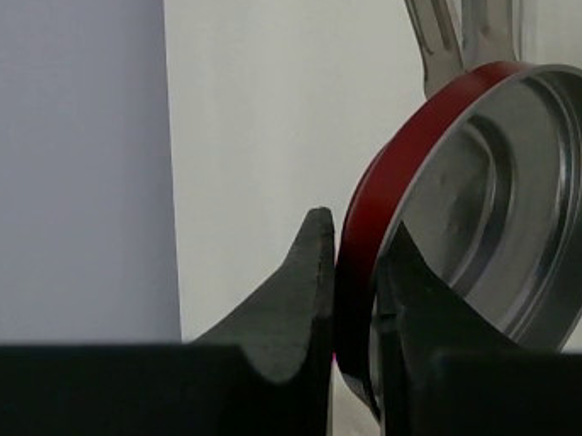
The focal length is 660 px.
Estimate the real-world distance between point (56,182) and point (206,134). roughly 0.177 m
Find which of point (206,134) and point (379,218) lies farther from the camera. Point (206,134).
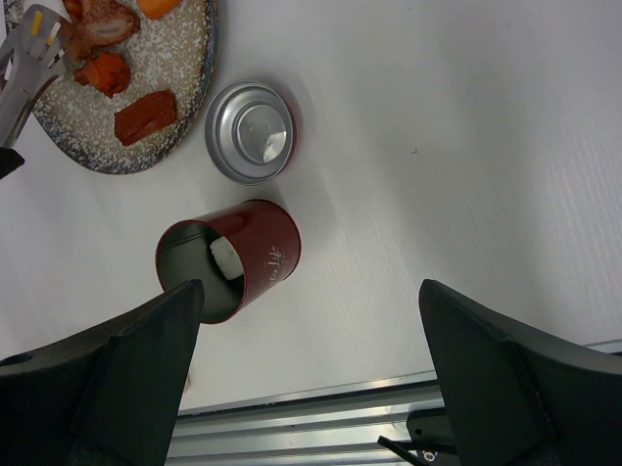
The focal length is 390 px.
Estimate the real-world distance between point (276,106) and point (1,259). roughly 0.501 m
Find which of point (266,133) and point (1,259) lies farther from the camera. Point (1,259).
